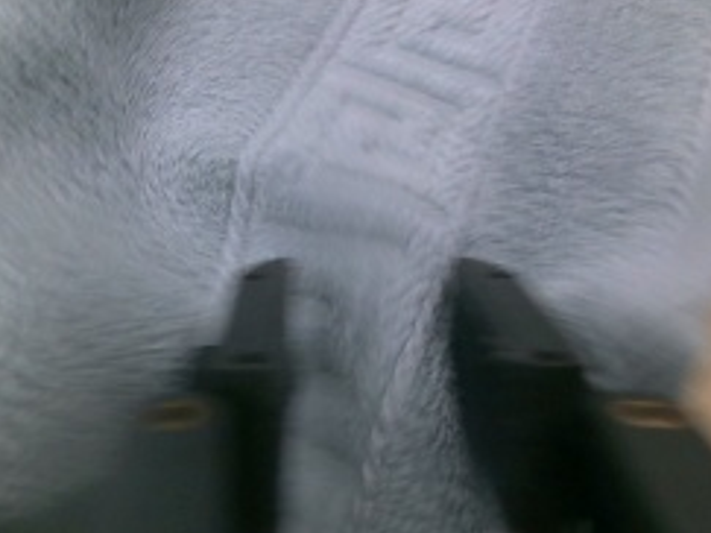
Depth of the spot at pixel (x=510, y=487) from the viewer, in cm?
The spot at pixel (x=510, y=487) sits about 8.0 cm away.

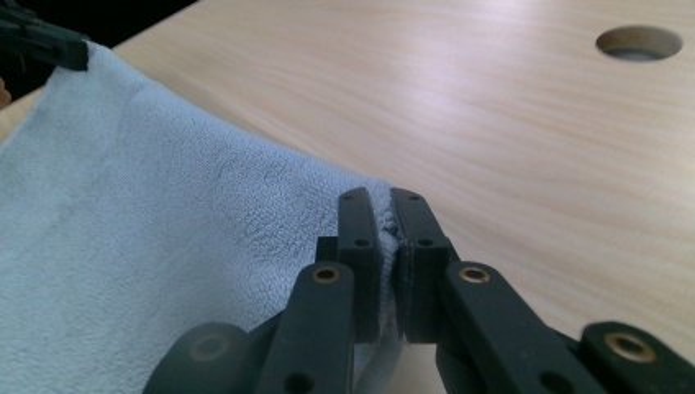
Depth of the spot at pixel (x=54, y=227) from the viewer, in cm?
The spot at pixel (x=54, y=227) sits about 23.4 cm away.

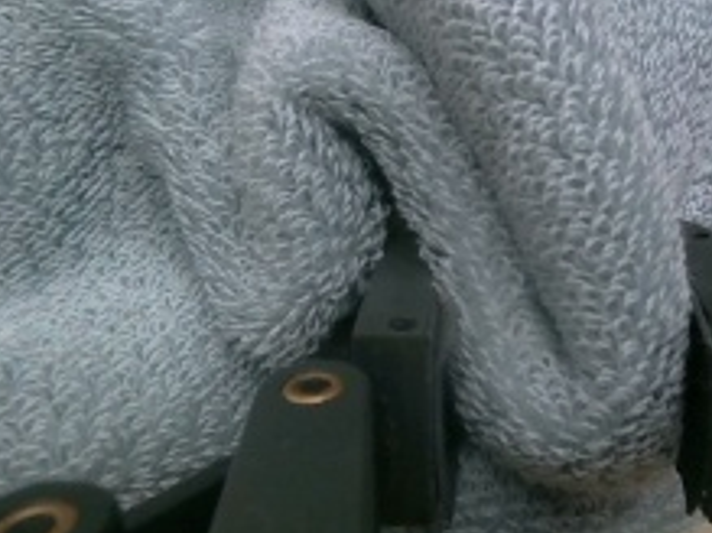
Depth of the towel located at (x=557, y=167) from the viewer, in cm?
The towel located at (x=557, y=167) sits about 7.6 cm away.

